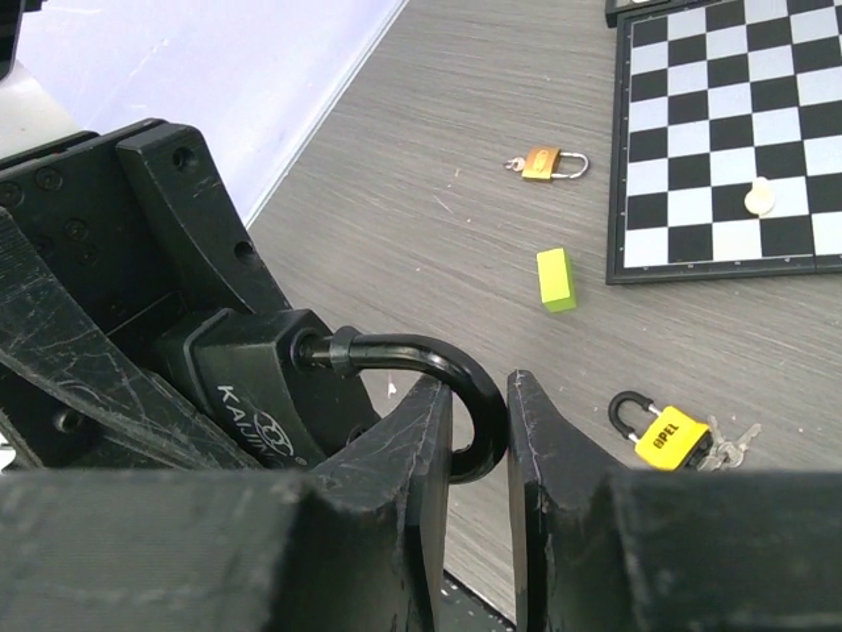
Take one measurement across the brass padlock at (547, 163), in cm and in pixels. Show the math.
True size ~ 8.8 cm
Edge pixels: (504, 163), (588, 163)
Size in pixels = 588 - 504 = 84 px
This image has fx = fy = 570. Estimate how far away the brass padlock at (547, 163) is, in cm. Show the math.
Depth = focal length * true size / size in pixels = 570 * 8.8 / 84 = 59.7 cm
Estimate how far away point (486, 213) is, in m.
0.58
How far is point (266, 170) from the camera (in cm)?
74.8
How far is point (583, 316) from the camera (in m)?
0.50
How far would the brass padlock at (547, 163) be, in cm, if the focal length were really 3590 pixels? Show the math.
Depth = focal length * true size / size in pixels = 3590 * 8.8 / 84 = 376.1 cm
